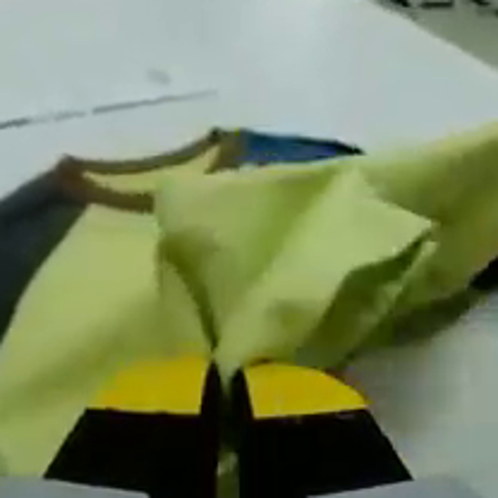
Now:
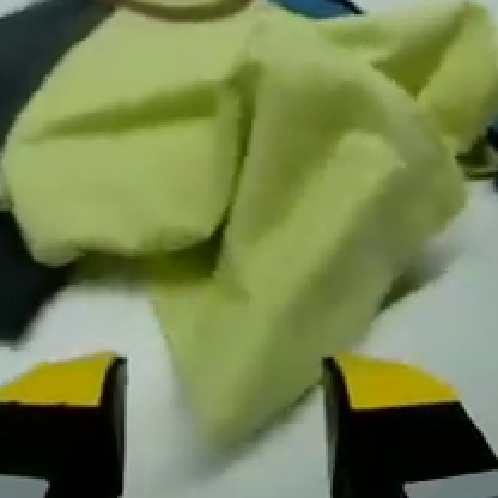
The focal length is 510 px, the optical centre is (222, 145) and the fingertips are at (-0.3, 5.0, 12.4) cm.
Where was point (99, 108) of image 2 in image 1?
[76, 341]
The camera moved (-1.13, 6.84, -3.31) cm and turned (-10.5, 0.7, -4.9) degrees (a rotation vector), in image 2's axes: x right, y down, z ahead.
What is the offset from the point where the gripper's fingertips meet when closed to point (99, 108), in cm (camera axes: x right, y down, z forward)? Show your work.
Same point in image 1: (76, 341)
Lens distortion: too large to triangulate
Estimated depth ≈ 26.4 cm
Right of the camera = (x - centre x) × depth / focal length = (99 - 222) × 26.4 / 510 = -6.4 cm
Down from the camera = (y - centre y) × depth / focal length = (108 - 145) × 26.4 / 510 = -1.9 cm
From the fingertips = (right, down, depth) - fingertips = (-6.4, -1.9, 26.4) - (-0.3, 5.0, 12.4) = (-6.1, -6.9, 14.0) cm
Between the fingers? no
